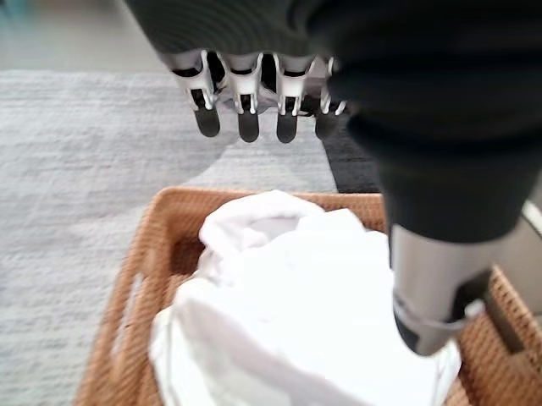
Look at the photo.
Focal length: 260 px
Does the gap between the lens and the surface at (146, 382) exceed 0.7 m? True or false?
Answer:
false
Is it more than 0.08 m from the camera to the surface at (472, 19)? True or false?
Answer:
false
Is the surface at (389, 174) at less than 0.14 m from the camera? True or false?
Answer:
true
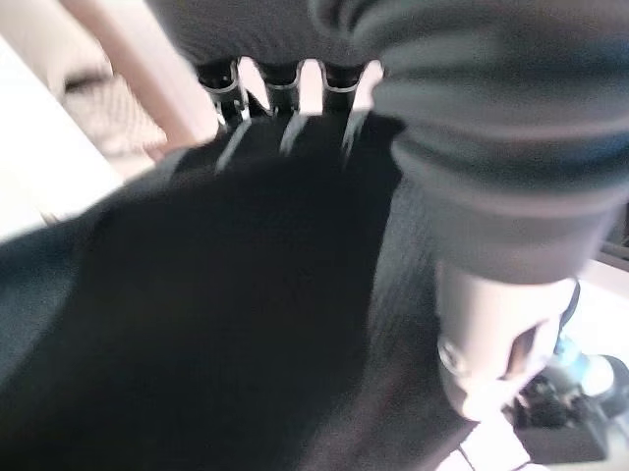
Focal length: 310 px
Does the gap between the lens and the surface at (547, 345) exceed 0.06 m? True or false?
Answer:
true
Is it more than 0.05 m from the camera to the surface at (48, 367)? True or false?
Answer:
true
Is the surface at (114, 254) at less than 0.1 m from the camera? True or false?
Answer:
true
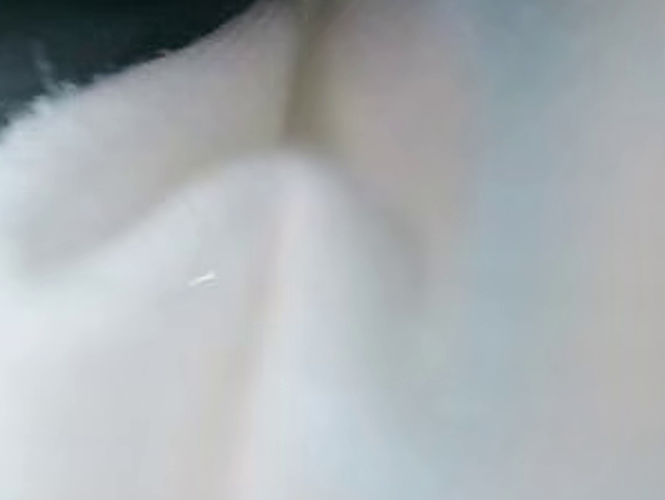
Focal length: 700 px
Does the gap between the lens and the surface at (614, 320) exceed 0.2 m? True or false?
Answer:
false
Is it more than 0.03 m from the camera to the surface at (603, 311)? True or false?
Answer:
true
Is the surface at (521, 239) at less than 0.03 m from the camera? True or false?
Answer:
false
